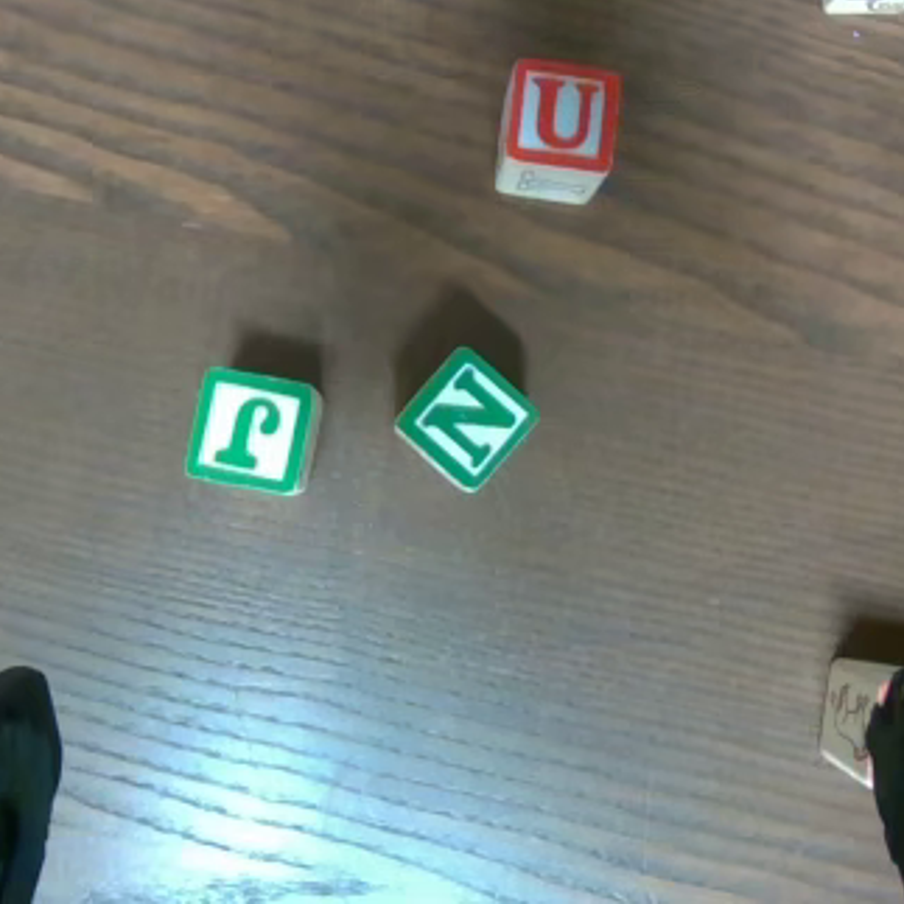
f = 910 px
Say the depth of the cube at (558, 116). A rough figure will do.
25 centimetres
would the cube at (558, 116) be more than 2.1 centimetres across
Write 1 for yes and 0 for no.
1
